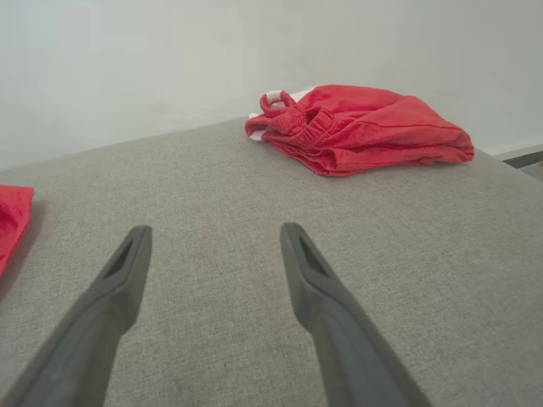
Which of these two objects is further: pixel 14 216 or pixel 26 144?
pixel 26 144

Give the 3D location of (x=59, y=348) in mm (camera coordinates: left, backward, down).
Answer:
(42, -58, 29)

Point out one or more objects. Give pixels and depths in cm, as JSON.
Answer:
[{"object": "white wall", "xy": [4, 63], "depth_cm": 44.6}, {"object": "cushion", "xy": [234, 174], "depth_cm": 29.5}]

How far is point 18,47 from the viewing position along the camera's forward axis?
445 millimetres

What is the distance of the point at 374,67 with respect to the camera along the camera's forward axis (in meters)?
0.650

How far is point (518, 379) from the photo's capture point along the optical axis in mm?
150

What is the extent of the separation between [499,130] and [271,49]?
0.592 meters

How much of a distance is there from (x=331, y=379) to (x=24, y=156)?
25.05 inches

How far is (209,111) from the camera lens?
0.587 m

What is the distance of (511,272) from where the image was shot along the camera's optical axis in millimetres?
202

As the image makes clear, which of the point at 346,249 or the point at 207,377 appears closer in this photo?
the point at 207,377

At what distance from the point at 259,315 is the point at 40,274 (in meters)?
0.152

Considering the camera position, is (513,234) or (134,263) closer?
(134,263)

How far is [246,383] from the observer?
0.480ft

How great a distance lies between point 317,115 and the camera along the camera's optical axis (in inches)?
10.81

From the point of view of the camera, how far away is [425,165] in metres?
0.301

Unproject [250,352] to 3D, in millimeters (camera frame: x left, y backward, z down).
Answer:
(10, -158, 75)
